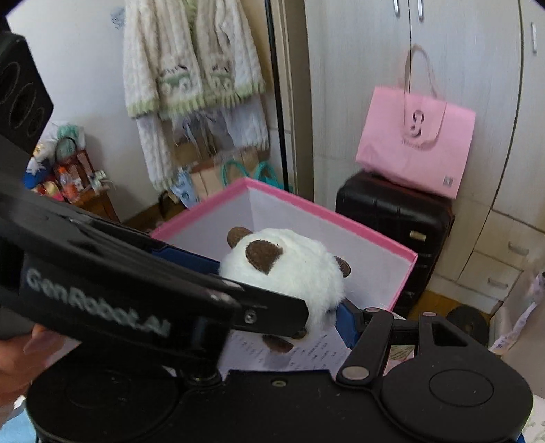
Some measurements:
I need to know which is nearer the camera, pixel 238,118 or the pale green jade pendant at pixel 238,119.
I can't see the pale green jade pendant here.

The box at pixel 326,216 or pixel 259,135, which one's closer?
The box at pixel 326,216

Please tell me the depth of pixel 401,67 as seen from the camera. Give it in cm.
60.5 cm

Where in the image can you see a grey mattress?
I can't see the grey mattress here.

